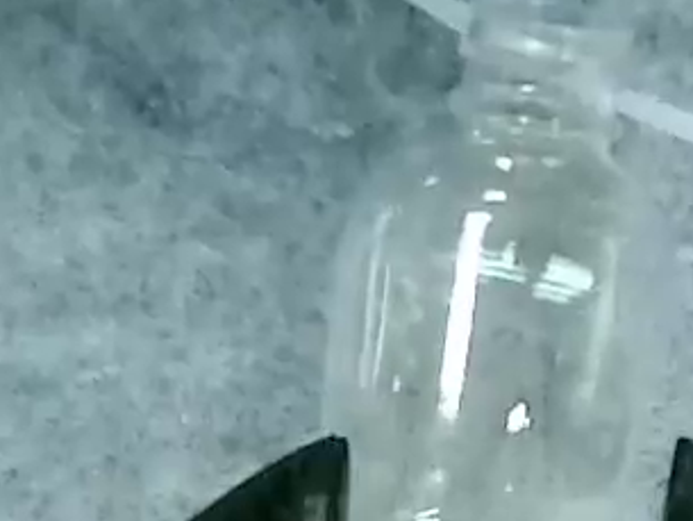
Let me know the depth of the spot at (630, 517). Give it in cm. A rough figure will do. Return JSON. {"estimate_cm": 15}
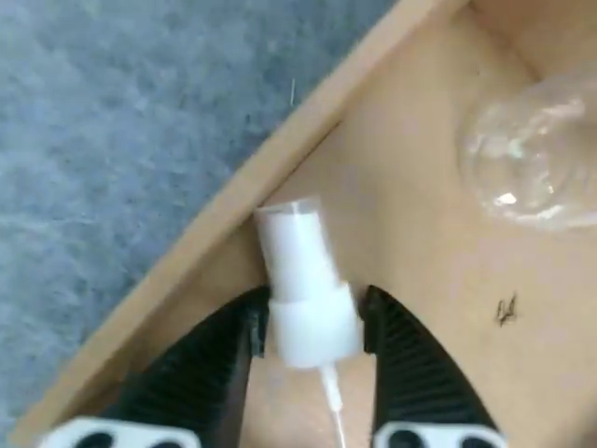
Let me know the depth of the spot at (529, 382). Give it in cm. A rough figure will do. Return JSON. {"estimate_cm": 13}
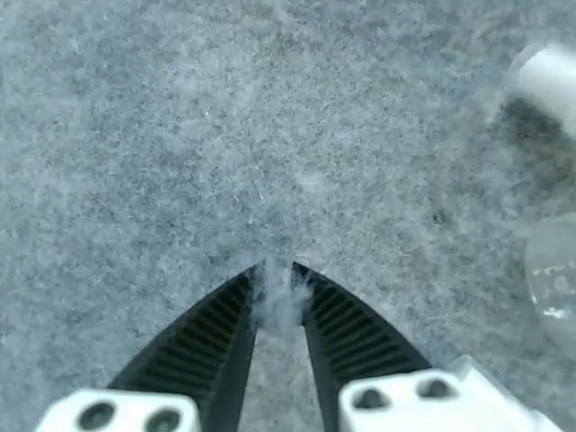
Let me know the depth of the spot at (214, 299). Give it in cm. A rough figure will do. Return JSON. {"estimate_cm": 11}
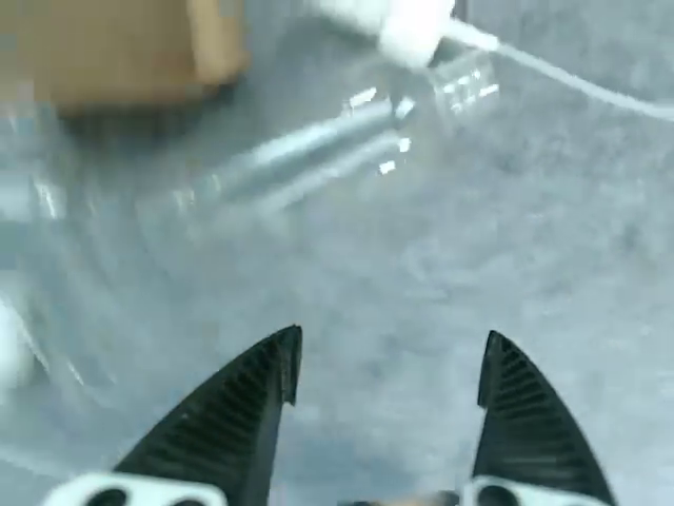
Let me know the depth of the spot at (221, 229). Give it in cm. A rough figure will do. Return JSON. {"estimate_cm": 18}
